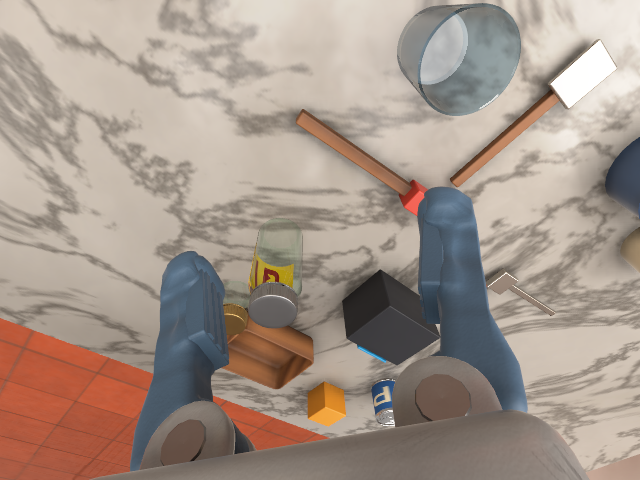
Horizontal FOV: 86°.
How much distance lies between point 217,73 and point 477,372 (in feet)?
1.123

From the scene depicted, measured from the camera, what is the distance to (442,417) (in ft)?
0.188

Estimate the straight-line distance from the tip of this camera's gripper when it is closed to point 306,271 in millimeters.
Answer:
353

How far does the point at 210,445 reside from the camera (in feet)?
0.214

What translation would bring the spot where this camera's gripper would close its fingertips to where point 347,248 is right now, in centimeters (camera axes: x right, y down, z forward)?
(3.8, 1.0, 32.9)

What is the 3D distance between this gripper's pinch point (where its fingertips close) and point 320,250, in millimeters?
330

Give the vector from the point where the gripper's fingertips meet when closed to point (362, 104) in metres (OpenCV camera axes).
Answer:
(0.045, -0.138, 0.222)

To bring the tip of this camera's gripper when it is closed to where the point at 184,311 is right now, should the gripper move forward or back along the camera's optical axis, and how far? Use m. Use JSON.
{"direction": "back", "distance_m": 0.022}

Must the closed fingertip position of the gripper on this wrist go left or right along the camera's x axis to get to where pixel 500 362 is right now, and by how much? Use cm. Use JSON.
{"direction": "right", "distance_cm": 3.6}

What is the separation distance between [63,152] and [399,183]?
1.188 ft

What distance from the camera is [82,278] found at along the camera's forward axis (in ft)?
1.534

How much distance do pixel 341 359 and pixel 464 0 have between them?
1.698 ft

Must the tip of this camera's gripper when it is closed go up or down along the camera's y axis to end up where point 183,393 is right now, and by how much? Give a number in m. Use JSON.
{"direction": "down", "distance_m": 0.034}

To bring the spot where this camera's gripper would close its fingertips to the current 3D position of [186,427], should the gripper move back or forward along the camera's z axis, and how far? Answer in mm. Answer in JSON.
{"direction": "back", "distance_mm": 54}

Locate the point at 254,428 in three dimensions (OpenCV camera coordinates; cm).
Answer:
(-46.8, 134.7, 245.6)

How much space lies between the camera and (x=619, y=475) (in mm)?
2686

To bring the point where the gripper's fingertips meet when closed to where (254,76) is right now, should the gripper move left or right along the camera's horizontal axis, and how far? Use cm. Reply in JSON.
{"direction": "left", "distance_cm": 6.0}

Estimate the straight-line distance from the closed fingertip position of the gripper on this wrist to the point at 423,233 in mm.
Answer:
40

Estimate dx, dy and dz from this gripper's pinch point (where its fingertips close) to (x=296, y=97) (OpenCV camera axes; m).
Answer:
(-0.021, -0.142, 0.216)

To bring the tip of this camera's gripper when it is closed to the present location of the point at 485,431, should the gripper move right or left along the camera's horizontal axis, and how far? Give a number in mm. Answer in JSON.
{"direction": "right", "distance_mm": 22}
